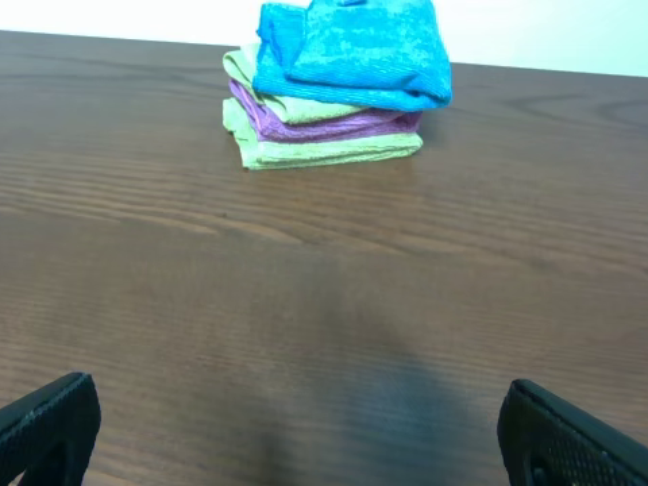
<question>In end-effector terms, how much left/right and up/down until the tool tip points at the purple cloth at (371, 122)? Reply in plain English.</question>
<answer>It needs 6.2 cm right and 0.3 cm up.</answer>
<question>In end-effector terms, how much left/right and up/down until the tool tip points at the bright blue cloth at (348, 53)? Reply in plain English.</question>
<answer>It needs 3.9 cm right and 5.6 cm up.</answer>
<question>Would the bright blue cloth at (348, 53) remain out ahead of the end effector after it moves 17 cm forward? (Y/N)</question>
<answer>Y</answer>
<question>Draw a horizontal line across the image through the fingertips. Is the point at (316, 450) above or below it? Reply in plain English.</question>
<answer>The point at (316, 450) appears below the fingertips in the image.</answer>
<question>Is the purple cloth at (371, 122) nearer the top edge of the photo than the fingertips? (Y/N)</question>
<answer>Y.</answer>
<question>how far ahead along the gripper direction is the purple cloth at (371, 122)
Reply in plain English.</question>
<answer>About 29.7 cm, forward only.</answer>
